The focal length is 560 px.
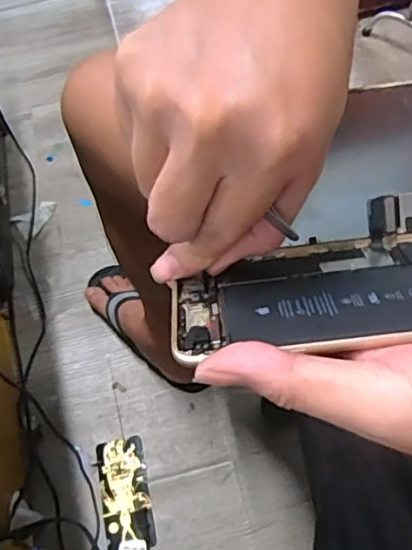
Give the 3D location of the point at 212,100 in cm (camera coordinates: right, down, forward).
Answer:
(0.2, -6.0, 19.2)

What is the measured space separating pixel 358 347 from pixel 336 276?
0.049m

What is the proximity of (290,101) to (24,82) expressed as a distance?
1204mm

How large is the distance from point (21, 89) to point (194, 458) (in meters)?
0.885

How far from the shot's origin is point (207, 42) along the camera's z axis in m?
0.201

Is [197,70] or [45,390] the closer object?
[197,70]

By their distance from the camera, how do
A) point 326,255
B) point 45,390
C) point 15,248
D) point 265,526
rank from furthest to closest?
point 15,248 → point 45,390 → point 265,526 → point 326,255

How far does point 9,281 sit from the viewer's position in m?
0.921

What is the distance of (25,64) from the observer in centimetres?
128.4

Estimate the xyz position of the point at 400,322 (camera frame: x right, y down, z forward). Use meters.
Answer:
(0.078, 0.019, 0.225)

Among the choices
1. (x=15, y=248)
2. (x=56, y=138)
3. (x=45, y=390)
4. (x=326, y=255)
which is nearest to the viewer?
(x=326, y=255)

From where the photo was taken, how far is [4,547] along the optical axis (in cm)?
58.8

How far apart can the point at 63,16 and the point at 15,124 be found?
0.355 m

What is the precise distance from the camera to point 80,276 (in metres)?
0.999

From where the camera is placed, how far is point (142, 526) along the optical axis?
31.64 inches

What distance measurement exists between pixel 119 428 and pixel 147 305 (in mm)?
249

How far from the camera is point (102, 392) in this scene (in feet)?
2.952

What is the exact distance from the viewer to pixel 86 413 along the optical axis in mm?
883

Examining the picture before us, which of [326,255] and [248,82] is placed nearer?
[248,82]

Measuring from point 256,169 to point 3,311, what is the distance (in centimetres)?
84.3

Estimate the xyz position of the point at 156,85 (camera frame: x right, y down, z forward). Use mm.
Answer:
(-18, -68, 198)

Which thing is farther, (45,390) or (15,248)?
(15,248)

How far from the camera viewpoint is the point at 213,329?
23.9 centimetres
